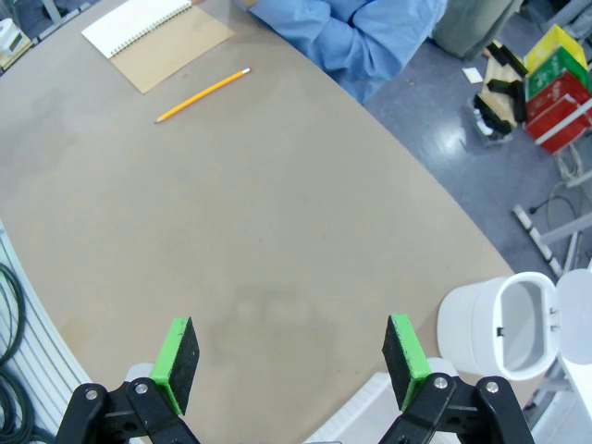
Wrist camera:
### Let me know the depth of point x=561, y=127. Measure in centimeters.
approx. 148.6 centimetres

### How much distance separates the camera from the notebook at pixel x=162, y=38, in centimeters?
approx. 52.8 centimetres

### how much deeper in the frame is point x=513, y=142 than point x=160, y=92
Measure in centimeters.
approx. 120.4 centimetres

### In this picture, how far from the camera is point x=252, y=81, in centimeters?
approx. 52.1 centimetres

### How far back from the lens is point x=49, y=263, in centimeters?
approx. 41.0 centimetres

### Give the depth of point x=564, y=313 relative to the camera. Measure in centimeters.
approx. 32.2 centimetres

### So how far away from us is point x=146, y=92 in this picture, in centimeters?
approx. 49.5 centimetres

